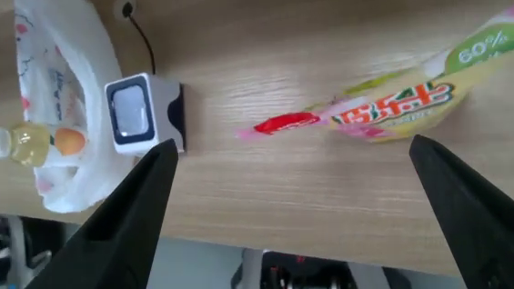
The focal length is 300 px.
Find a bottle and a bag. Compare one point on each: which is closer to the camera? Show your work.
Bottle: pixel (38, 144), depth: about 40.9 cm
Bag: pixel (79, 53), depth: about 46.2 cm
Comparison: 40.9 < 46.2
Closer: bottle
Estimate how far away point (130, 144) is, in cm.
42.5
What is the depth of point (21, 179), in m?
0.644
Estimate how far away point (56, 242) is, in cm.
170.7
